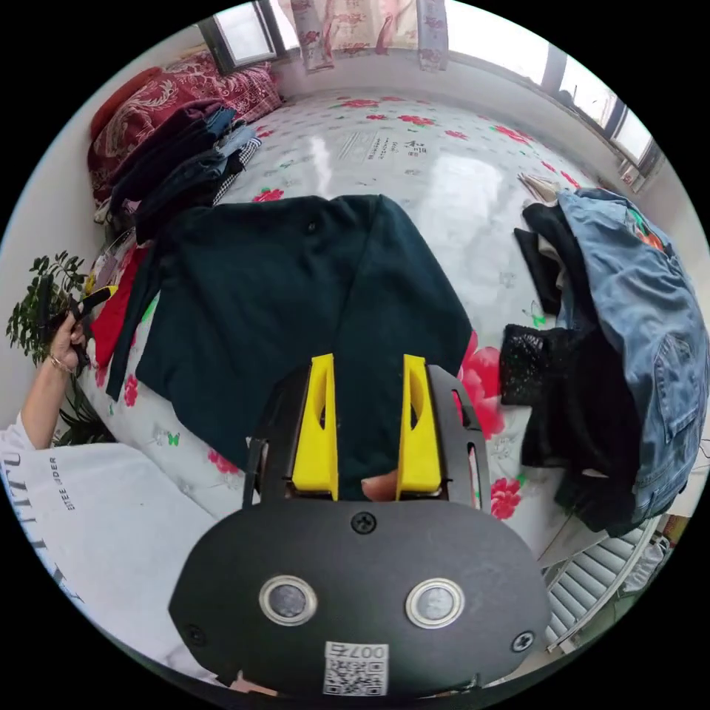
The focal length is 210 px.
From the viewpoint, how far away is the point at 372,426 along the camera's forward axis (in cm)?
32.0

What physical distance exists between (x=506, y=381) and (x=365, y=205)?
457 millimetres

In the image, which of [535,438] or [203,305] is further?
[203,305]

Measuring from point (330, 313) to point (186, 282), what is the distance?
1.328ft

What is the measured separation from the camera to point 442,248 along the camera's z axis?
0.390m

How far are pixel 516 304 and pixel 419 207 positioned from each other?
328 mm

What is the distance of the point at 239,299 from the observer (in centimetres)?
38.3

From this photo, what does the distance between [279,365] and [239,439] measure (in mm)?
160

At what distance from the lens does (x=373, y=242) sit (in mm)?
365

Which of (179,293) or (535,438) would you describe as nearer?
(535,438)

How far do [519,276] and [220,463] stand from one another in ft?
2.543

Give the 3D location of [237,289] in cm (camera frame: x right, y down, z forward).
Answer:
(-25.7, -15.7, 39.0)

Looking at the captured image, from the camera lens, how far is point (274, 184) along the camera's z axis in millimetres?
489

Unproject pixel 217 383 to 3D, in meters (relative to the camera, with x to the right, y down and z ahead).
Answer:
(-0.270, 0.041, 0.350)

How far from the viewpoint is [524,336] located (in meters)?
0.327

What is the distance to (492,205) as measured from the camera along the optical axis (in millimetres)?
414

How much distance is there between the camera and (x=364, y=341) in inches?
13.59

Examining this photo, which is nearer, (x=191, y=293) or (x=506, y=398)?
(x=506, y=398)

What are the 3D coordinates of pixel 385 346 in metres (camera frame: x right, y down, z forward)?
(0.050, -0.026, 0.341)

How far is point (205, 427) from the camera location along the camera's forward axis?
33.7 centimetres

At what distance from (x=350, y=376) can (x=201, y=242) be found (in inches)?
21.57
